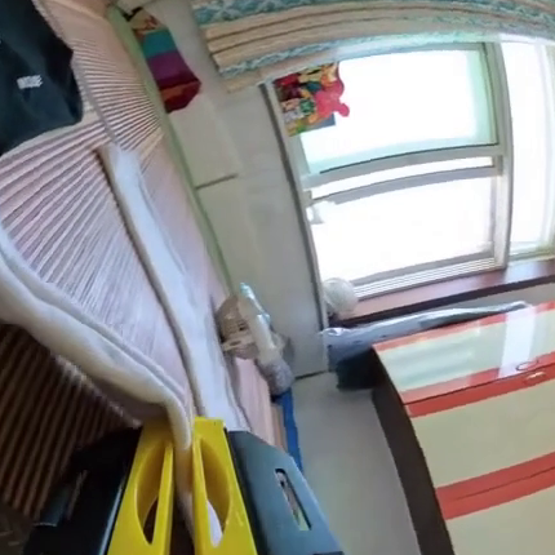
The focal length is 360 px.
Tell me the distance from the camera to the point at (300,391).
8.7 feet
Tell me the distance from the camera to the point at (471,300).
8.6 feet
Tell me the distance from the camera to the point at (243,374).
4.9 feet
